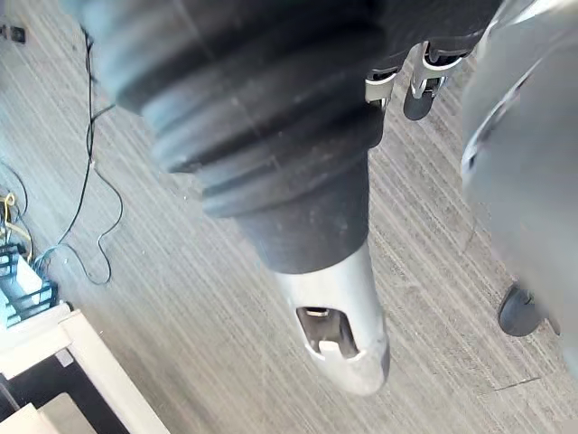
The depth at the surface at (66, 85) is 871 millimeters.
The vector from the surface at (83, 187) to the surface at (176, 242) has a length of 430 millimeters.
Subtracting the depth of the surface at (302, 209) from that of the surface at (83, 187) gives 896 millimeters.
Comparing the surface at (256, 94) with the surface at (518, 175), the nearer to the camera is the surface at (256, 94).
The distance between the lens and the surface at (260, 338) is 809 millimeters.
A string stretched from the surface at (256, 94) to the surface at (260, 338) would measure 841 millimeters.
